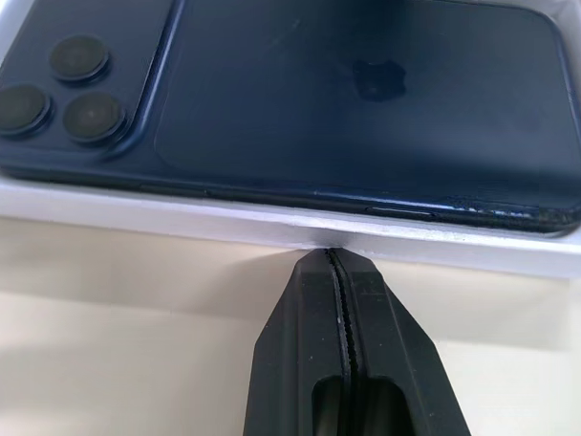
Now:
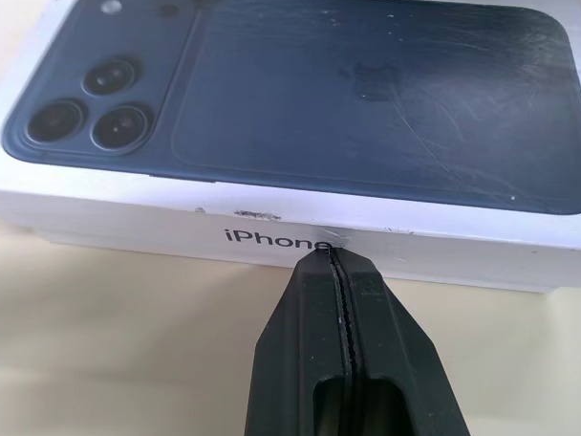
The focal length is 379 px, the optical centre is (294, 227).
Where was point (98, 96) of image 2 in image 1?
moved
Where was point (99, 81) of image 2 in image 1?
moved
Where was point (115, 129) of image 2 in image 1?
moved
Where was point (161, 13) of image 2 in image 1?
out of view
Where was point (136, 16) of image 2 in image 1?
out of view
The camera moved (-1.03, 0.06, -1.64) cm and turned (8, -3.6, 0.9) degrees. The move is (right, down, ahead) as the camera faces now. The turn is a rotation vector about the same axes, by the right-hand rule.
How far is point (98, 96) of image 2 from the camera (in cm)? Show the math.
Same point in image 1: it moved, so can't triangulate
Estimated depth ≈ 10.4 cm
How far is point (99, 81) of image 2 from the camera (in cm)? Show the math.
Same point in image 1: it moved, so can't triangulate
Estimated depth ≈ 10.6 cm
